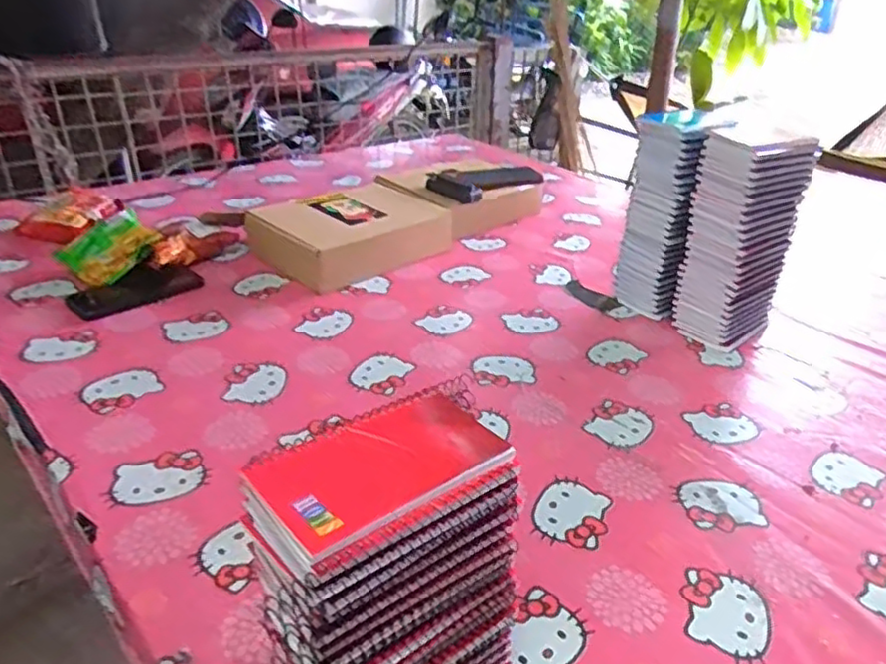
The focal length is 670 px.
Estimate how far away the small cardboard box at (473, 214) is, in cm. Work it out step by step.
Edge pixels: (375, 178), (544, 189)
Physical span ≈ 33.4 cm
Apparent span = sqrt((544 - 375)^2 + (189 - 178)^2) = 169 px
Depth = focal length * physical span / apparent span = 670 * 33.4 / 169 = 132.4 cm
